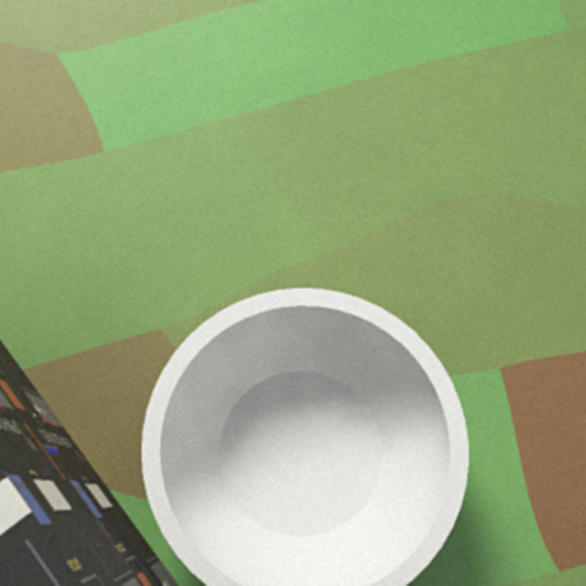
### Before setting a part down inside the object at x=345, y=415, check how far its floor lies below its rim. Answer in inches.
1 inch.

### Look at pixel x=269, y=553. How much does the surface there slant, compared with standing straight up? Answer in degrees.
47 degrees.

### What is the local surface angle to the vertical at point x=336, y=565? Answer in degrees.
40 degrees.

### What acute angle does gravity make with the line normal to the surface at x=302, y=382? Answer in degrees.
0 degrees.

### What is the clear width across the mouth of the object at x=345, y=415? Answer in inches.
3 inches.

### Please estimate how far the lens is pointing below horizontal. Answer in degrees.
77 degrees.

